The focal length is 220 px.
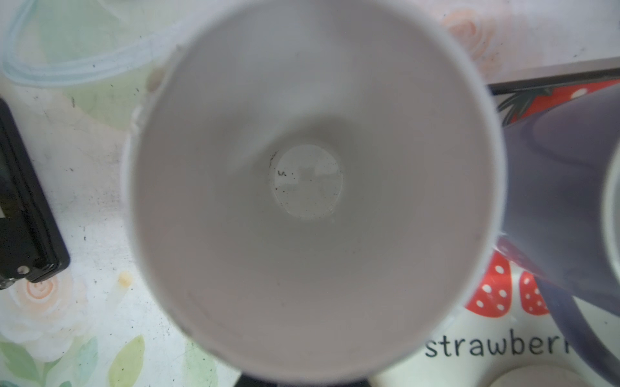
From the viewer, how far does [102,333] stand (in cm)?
18.4

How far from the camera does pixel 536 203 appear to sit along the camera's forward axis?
86mm

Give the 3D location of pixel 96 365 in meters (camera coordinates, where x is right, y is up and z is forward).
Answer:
(-0.175, -0.144, 0.186)

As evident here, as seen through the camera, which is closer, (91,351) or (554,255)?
(554,255)

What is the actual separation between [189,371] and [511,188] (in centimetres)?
24.6

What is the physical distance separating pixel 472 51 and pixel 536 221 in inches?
4.80

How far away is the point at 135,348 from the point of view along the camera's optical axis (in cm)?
18.2

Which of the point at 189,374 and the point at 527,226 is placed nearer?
the point at 527,226

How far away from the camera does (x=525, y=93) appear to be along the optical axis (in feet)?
0.45

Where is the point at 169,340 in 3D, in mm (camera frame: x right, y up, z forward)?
(-109, -118, 178)

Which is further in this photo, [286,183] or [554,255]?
[286,183]

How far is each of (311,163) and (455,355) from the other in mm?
161

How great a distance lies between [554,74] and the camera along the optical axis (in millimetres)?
145

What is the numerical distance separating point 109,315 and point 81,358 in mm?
46

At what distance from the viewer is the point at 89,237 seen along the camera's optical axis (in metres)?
0.18

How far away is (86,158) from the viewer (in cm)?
18.3

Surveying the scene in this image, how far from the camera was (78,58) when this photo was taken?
182mm
